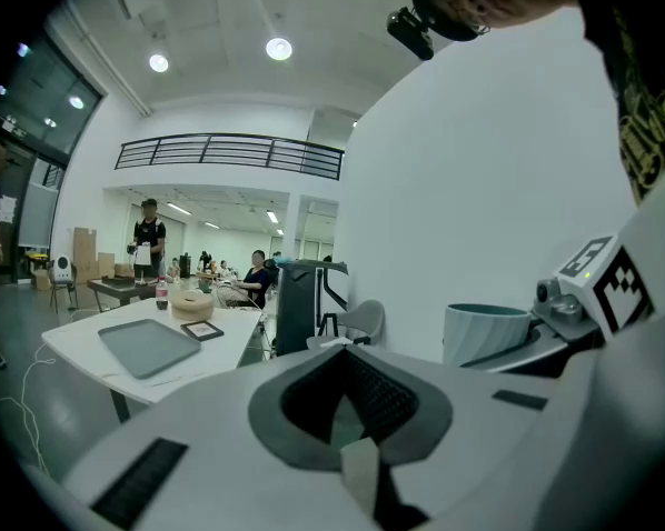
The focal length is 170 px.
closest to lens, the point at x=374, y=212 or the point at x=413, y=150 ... The point at x=413, y=150.
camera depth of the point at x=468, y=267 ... 60 centimetres.
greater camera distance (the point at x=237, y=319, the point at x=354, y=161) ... The point at x=354, y=161.
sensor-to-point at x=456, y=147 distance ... 64 centimetres.
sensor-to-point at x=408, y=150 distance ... 107 centimetres.
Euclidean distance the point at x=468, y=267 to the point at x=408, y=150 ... 102 centimetres.
